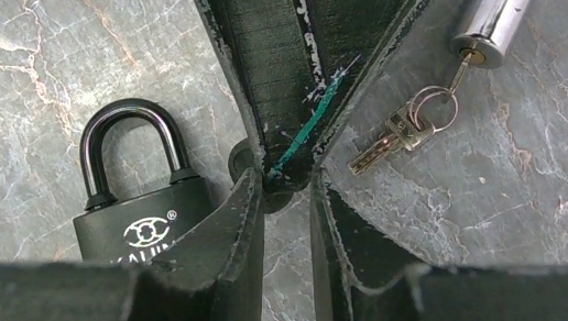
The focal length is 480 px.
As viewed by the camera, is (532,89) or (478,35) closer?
(478,35)

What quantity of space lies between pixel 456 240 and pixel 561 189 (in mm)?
54

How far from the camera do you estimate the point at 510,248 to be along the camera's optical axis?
0.211 meters

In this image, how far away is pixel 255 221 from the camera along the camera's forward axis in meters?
0.105

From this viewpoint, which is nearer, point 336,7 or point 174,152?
point 336,7

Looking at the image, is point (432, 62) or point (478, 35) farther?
point (432, 62)

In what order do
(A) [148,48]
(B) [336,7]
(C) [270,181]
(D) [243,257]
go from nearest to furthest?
1. (D) [243,257]
2. (B) [336,7]
3. (C) [270,181]
4. (A) [148,48]

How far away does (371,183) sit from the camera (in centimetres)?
20.9

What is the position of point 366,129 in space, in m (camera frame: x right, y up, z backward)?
(0.036, 0.014, -0.210)

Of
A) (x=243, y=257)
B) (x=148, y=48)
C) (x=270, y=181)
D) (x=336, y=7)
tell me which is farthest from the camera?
(x=148, y=48)

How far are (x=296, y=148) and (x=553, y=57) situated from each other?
0.152 metres

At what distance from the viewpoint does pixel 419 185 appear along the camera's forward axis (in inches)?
8.27

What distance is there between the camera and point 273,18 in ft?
0.376

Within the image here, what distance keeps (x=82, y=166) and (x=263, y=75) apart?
106 millimetres

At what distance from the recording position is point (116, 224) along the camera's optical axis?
0.588 feet

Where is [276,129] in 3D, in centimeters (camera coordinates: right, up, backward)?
(-0.2, 0.9, -13.2)

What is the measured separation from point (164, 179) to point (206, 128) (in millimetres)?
28

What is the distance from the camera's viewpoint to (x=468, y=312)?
0.033 metres

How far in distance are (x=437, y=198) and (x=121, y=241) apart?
13.2 cm

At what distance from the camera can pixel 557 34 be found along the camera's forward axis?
215mm

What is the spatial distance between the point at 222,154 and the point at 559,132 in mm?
153

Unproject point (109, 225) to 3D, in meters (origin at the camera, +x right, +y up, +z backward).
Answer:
(-0.065, -0.024, -0.180)

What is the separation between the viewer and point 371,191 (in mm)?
209
